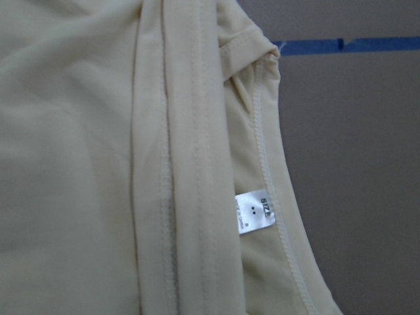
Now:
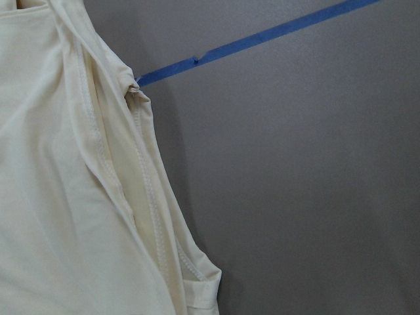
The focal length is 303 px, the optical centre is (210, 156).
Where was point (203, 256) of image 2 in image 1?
[336, 311]
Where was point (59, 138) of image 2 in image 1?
[134, 96]
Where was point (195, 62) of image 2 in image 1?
[340, 46]
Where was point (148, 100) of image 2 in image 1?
[278, 78]
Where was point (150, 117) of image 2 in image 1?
[275, 101]
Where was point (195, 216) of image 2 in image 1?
[325, 253]
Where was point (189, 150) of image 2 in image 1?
[324, 161]
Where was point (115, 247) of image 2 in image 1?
[220, 290]
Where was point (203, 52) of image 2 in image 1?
[350, 38]
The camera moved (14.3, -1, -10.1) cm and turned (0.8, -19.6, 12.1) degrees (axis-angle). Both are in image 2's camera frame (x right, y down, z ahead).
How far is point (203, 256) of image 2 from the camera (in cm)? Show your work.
Same point in image 1: (336, 311)
Lens distortion: small
With the camera's turn undone = (336, 311) rotated by (-0.8, 19.6, -12.1) degrees = (529, 308)
Parallax in x = 529 - 203 = 326 px
Pixels from centre = 529 - 210 = 319 px
Depth = (focal length * move right - pixels from centre * move ahead) / parallax = (303 * 14.3 - 319 * (-10.1)) / 326 = (4332.9 - (-3221.9)) / 326 = 7554.8 / 326 = 23.2 cm
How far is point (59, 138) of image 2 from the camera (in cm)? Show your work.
Same point in image 1: (134, 96)
Lens distortion: small
With the camera's turn undone = (134, 96) rotated by (-0.8, 19.6, -12.1) degrees = (229, 108)
Parallax in x = 229 - 59 = 170 px
Pixels from centre = 229 - 210 = 19 px
Depth = (focal length * move right - pixels from centre * move ahead) / parallax = (303 * 14.3 - 19 * (-10.1)) / 170 = (4332.9 - (-191.9)) / 170 = 4524.8 / 170 = 26.6 cm
